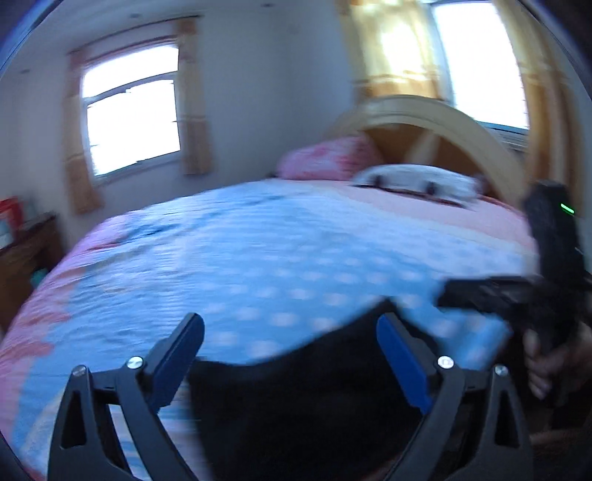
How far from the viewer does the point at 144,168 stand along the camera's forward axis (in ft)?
6.021

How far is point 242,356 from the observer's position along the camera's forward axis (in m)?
0.262

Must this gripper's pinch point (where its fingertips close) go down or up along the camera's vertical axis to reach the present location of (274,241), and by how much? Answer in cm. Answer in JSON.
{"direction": "up", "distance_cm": 6.3}

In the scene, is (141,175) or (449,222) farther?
(141,175)

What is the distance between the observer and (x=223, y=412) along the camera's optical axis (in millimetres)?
182

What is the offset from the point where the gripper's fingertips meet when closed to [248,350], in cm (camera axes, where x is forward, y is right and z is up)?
(14.1, -5.2, -9.2)

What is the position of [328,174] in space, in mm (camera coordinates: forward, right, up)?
(1253, 227, 455)

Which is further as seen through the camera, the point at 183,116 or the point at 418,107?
the point at 183,116

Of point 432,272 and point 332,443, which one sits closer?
point 332,443

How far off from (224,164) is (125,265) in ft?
6.420

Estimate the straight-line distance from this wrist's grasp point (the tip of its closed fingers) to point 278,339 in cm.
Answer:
17.5

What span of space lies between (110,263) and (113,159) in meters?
1.990

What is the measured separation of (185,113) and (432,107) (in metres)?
2.042

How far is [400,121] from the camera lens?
1087 mm

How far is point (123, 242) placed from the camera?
705 mm

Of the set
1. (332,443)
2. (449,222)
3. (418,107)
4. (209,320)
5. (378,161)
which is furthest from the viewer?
(378,161)

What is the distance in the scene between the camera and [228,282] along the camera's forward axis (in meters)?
0.421

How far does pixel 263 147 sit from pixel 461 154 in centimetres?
201.2

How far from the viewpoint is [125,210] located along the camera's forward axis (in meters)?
1.866

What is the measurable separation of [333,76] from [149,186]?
6.633 feet

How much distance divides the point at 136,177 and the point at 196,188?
679mm

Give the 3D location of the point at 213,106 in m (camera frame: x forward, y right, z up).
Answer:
(1.905, -0.787, 1.519)

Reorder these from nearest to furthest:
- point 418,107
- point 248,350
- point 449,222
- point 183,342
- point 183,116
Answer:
1. point 183,342
2. point 248,350
3. point 449,222
4. point 418,107
5. point 183,116

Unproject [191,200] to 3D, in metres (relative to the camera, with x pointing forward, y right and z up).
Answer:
(1.237, -0.583, 0.313)

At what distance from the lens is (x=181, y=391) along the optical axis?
20.1cm

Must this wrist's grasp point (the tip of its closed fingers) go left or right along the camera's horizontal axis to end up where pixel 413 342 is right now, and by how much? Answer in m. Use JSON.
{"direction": "right", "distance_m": 0.051}

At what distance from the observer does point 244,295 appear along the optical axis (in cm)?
38.1
